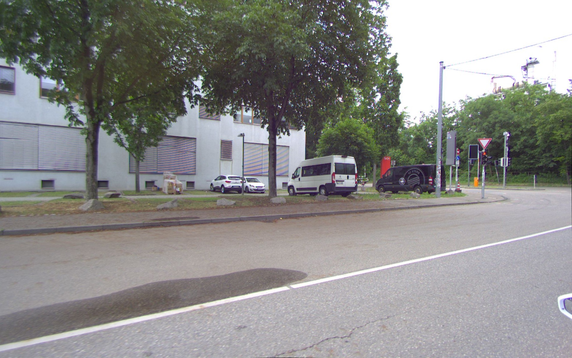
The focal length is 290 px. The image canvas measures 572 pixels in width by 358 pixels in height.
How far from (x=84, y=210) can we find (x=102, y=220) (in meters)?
2.37

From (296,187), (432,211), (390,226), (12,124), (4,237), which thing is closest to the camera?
(4,237)

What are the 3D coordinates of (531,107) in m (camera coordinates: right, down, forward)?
(31.37, -9.13, 37.90)

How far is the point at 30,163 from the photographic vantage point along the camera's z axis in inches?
874

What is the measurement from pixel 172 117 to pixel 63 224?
17.8 meters

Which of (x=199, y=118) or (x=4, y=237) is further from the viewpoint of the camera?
(x=199, y=118)

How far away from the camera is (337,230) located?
26.3 feet

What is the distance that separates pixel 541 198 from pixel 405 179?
27.5ft

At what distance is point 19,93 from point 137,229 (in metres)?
22.7

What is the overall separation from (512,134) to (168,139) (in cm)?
4580

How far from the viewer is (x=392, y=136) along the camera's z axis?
104ft

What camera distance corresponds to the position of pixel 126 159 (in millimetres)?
25588

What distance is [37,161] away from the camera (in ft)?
73.6

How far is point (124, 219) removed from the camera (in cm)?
829

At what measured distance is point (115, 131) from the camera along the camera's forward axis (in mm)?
25040

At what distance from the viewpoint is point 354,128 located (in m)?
21.0

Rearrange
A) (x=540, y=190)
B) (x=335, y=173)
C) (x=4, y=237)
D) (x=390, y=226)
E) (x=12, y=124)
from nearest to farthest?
(x=4, y=237)
(x=390, y=226)
(x=335, y=173)
(x=12, y=124)
(x=540, y=190)

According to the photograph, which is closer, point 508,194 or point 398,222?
point 398,222

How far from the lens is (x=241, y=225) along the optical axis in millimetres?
8466

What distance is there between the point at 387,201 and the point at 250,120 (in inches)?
811

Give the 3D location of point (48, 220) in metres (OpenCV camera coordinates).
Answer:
(-6.35, 1.00, 7.77)

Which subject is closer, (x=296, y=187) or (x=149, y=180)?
(x=296, y=187)

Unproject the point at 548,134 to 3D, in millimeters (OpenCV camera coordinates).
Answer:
(31664, -5366, 35618)
